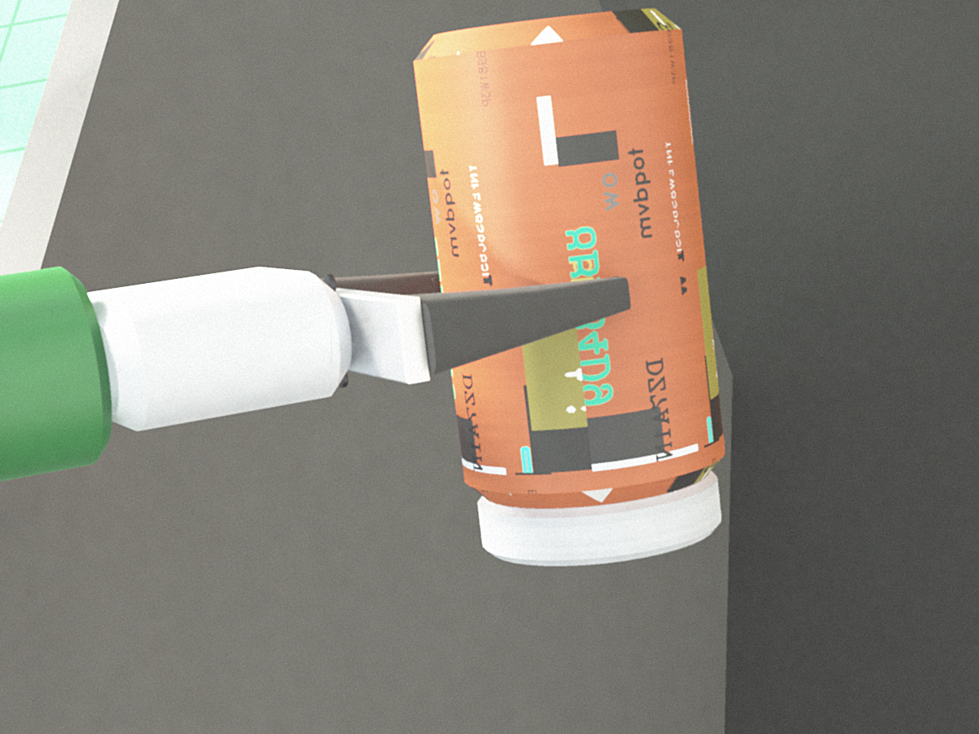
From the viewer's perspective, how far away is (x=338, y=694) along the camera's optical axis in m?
0.831

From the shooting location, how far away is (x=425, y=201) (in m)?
1.014

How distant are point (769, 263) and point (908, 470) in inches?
10.70

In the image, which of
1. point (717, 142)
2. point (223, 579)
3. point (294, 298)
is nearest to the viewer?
point (294, 298)

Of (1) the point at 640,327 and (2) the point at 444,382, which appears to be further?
(2) the point at 444,382

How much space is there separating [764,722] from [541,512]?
1099mm

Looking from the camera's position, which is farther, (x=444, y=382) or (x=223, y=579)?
(x=444, y=382)

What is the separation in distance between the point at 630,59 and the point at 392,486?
0.452 meters

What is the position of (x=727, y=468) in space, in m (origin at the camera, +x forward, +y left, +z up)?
(1.708, -0.202, -0.086)

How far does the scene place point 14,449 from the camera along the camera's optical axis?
454mm

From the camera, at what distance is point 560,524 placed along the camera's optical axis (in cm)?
50.9

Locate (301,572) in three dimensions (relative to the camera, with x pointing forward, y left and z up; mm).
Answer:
(809, 76, -83)

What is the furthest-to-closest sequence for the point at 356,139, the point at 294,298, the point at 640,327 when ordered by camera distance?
1. the point at 356,139
2. the point at 640,327
3. the point at 294,298

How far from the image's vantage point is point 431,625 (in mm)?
951

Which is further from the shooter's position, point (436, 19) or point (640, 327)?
point (436, 19)

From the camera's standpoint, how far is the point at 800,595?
1.625 meters

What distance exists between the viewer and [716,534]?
5.353 ft

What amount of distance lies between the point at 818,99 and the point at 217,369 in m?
1.565

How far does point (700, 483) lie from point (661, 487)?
0.058 feet

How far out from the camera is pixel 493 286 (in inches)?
19.81

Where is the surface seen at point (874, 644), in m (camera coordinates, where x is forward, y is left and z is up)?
(1.578, -0.302, -0.218)

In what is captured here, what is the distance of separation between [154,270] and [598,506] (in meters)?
0.262

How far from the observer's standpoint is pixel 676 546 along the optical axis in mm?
514
